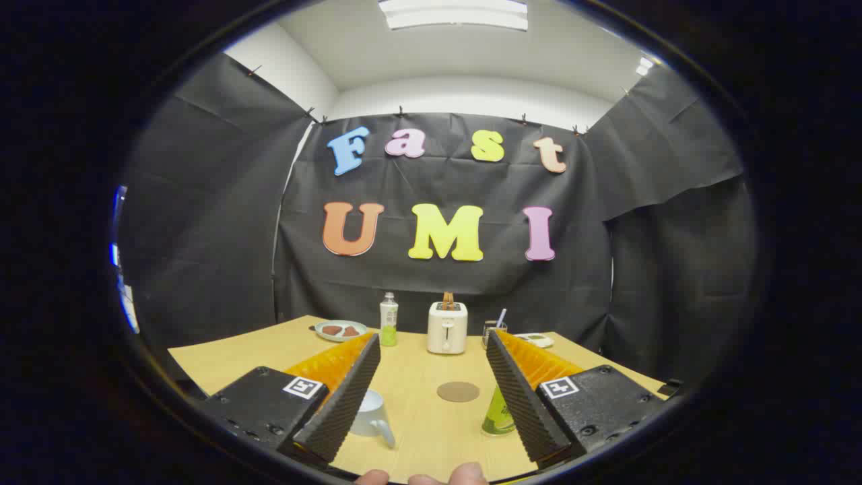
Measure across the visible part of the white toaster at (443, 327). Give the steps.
Physical size ≈ 12.0 cm
Edge pixels: (428, 327), (467, 328)
Size in the image = √((467 − 428)² + (328 − 327)²) = 39 px
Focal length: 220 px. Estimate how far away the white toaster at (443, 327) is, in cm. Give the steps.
Distance = focal length × physical size ÷ size in the image = 220 × 12.0 ÷ 39 = 67.7 cm
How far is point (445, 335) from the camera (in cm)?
61.7
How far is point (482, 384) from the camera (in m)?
0.408
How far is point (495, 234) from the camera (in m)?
0.961
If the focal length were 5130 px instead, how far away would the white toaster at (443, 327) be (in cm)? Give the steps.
Distance = focal length × physical size ÷ size in the image = 5130 × 12.0 ÷ 39 = 1578.5 cm
